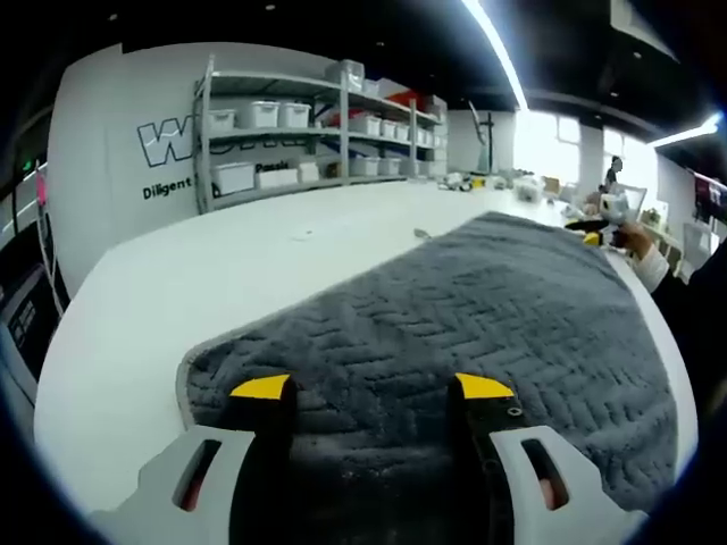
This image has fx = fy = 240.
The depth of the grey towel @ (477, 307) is 0.183 m.
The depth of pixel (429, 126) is 4.241 m.
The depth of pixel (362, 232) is 0.415 m.
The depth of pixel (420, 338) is 0.152 m.
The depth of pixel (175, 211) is 1.730 m.
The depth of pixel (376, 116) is 3.283 m.
